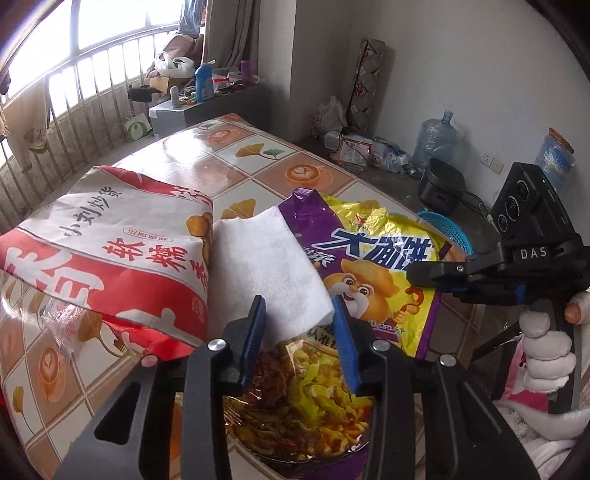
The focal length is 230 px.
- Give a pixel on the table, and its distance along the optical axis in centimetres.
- column 236, row 166, 28.1 cm
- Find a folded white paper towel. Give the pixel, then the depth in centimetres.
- column 266, row 266, 13.8 cm
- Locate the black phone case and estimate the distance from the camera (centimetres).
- No black phone case in this image.
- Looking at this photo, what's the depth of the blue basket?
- Around 64.9 cm.
